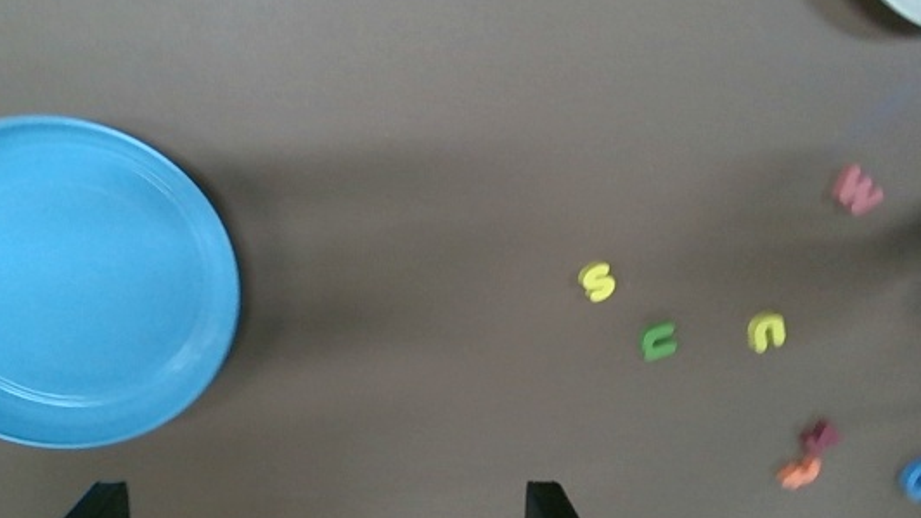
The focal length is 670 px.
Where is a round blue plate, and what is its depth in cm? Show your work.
Location: (49, 279)
Edges: (51, 116), (51, 447)
Apparent span = 447 − 116 = 331 px
Actual span ≈ 19.7 cm
Distance from the camera = focal length × actual span / apparent span = 670 × 19.7 / 331 = 39.9 cm
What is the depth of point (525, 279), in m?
0.445
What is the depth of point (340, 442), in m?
0.456
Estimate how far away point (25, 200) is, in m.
0.379
